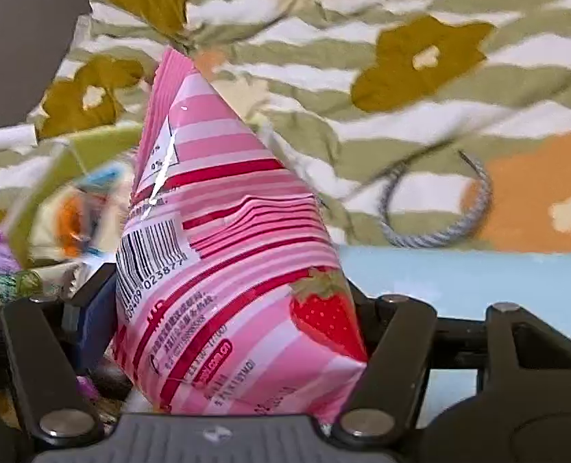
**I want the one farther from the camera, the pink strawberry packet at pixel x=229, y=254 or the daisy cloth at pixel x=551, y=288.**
The daisy cloth

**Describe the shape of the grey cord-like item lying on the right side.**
A curved, open loop

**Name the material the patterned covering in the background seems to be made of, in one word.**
Fabric

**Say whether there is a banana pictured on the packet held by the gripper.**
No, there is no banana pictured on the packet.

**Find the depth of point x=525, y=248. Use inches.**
20.4 inches

